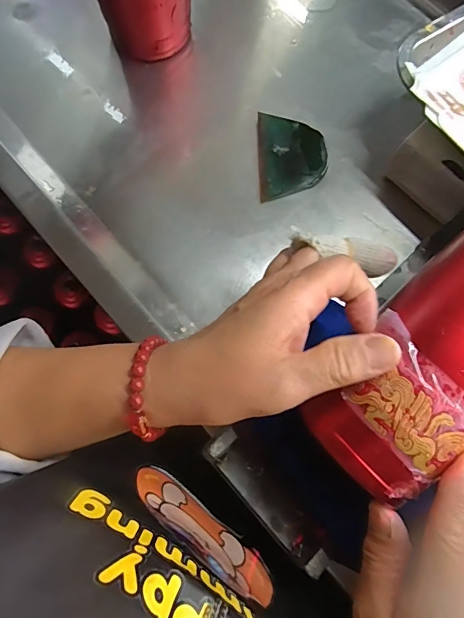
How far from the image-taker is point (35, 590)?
6.44 inches

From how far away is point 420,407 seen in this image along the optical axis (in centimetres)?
19.7

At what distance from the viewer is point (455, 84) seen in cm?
33.0

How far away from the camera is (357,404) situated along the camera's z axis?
209 millimetres

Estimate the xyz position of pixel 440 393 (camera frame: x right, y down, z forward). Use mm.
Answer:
(97, 40, 195)

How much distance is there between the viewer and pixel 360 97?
0.39 meters

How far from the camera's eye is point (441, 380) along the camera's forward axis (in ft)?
0.65

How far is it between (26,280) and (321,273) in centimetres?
71.7

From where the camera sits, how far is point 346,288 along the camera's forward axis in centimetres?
22.2

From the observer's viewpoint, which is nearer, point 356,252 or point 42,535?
point 42,535

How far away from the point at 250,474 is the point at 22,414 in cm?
15.0

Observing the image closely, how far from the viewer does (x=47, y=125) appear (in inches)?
23.04

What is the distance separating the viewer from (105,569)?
0.18 metres

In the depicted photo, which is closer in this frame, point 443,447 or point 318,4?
point 443,447

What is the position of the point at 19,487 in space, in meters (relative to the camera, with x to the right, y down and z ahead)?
(-0.108, 0.091, 0.214)

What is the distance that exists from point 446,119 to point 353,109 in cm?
10.9

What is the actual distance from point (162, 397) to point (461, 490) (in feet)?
0.49

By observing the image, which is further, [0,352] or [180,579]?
[0,352]

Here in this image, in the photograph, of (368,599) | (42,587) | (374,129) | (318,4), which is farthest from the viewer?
(318,4)

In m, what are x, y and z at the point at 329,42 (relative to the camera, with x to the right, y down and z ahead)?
(0.093, -0.255, 0.401)

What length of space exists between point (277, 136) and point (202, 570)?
0.33 m

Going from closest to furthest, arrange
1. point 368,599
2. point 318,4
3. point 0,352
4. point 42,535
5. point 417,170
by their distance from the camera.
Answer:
1. point 42,535
2. point 368,599
3. point 0,352
4. point 417,170
5. point 318,4
